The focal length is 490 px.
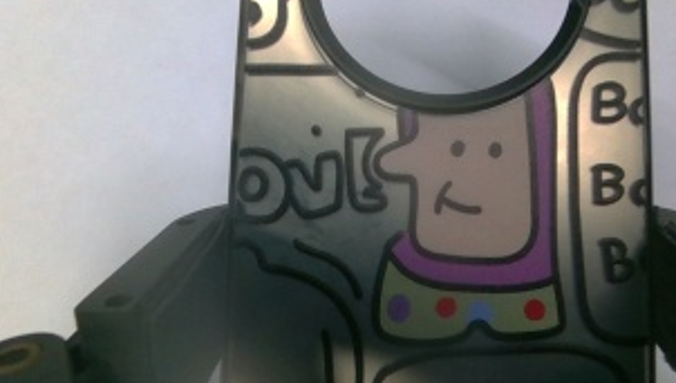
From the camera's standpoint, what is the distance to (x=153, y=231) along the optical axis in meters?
0.147

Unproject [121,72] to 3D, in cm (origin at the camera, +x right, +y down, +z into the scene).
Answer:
(-7.0, -3.9, 16.9)

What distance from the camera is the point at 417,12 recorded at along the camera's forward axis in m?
0.158

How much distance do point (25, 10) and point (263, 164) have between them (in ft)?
0.501

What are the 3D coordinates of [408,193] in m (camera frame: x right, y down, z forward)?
(0.012, 0.000, 0.078)

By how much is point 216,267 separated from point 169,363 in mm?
16

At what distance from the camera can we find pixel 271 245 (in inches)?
3.19

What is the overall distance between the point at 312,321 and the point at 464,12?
11.7cm

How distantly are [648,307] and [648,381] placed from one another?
0.037 ft

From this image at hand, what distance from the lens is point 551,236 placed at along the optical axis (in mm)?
73

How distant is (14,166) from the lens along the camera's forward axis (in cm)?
16.3

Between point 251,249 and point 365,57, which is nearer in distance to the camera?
point 251,249

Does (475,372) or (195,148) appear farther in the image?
(195,148)

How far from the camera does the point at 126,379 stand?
0.217 feet

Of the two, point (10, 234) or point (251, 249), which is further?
point (10, 234)

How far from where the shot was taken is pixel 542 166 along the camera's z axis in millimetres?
73

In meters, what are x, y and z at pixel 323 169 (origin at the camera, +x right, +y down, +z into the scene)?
(-0.002, -0.004, 0.081)

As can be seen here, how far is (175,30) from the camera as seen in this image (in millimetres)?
171

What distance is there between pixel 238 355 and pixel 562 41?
73 mm

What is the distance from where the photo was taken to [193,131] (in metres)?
0.157

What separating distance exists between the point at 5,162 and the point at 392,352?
14.6cm
